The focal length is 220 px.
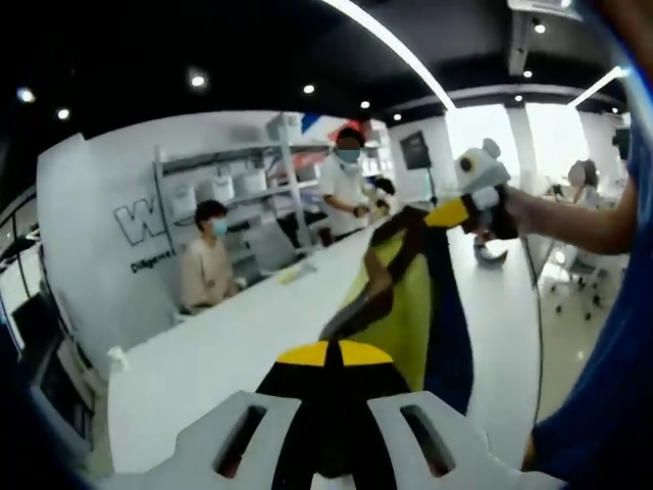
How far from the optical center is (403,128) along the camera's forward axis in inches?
200.34

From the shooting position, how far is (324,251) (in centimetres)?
144.8

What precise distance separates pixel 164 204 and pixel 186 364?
1612 mm

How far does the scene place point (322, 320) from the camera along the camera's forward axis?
2.285 feet

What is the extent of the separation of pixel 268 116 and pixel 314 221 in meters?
1.840

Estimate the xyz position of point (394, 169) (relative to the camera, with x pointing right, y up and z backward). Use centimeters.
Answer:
(164.1, 203.2, -533.0)

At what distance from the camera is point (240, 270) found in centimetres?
203.3

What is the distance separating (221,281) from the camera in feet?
4.482

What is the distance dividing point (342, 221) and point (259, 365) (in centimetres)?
134.7

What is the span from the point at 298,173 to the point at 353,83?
202.6cm

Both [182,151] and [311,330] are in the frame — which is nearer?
[311,330]

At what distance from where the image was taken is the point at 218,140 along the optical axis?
2344mm

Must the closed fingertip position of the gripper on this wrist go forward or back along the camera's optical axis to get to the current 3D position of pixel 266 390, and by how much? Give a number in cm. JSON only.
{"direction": "back", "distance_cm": 5.9}

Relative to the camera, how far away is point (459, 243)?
41.15 inches

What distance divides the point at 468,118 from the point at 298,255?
525.4cm

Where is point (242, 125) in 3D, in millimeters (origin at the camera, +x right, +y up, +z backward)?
(-1277, 1737, -2561)

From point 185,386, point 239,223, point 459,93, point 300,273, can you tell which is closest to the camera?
point 185,386

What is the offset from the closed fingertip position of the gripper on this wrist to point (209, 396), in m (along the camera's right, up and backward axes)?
(-0.316, -0.339, -0.276)

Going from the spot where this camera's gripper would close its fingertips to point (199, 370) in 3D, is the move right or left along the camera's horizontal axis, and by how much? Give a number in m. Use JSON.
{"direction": "left", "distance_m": 0.408}

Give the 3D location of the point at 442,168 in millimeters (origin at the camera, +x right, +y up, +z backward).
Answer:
(2791, 1979, -4762)

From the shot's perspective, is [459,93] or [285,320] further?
[459,93]

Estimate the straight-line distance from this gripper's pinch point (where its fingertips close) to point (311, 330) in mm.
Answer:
571

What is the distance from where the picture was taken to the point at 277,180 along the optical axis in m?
2.696

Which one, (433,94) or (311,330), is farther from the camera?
(433,94)

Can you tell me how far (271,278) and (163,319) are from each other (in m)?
1.927

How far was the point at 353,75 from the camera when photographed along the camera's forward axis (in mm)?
2779

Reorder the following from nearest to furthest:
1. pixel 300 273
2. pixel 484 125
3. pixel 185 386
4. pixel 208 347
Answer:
pixel 185 386 → pixel 208 347 → pixel 300 273 → pixel 484 125
